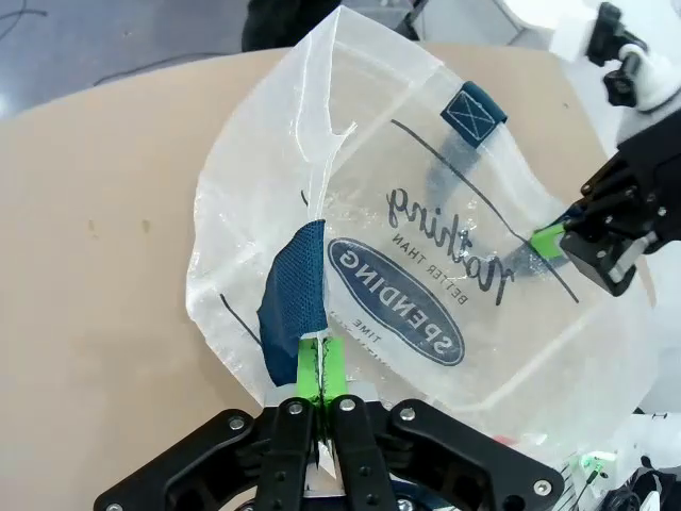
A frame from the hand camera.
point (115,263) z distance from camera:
32.7 centimeters.
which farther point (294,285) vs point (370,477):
Point (294,285).
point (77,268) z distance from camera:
31.2 centimeters.
